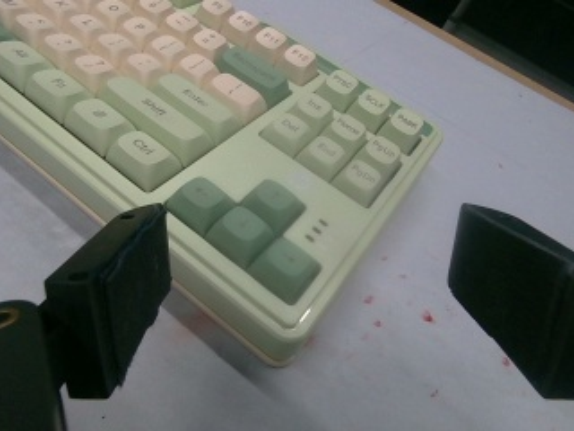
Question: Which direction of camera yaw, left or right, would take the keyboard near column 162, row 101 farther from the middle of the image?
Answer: right

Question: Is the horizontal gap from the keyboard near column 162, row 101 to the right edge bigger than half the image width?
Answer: yes

